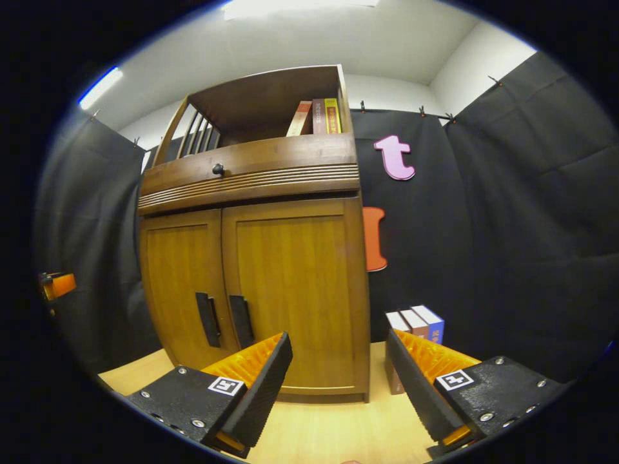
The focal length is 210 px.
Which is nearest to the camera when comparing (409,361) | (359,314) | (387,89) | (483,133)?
(409,361)

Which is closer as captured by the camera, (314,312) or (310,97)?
(314,312)

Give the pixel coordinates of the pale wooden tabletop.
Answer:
(330,434)

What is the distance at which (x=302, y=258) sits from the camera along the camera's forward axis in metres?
0.39

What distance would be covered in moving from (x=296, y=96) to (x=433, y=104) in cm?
114.3

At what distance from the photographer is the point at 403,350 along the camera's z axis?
0.10 meters

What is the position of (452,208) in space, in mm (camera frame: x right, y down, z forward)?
(695, -137, 824)

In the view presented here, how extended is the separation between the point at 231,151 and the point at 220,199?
131 millimetres

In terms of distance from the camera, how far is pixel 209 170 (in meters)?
0.42

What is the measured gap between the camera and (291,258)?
0.40 metres

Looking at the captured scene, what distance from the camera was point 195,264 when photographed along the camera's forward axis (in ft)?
1.37

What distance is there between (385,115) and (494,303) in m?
1.28

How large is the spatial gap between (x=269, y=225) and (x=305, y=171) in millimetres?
140

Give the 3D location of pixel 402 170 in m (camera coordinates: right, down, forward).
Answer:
(0.453, -0.351, 0.901)

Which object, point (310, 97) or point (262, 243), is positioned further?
point (310, 97)

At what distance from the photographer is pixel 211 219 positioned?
0.41 metres

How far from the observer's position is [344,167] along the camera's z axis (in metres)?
0.39

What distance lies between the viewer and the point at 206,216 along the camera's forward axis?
41.3cm
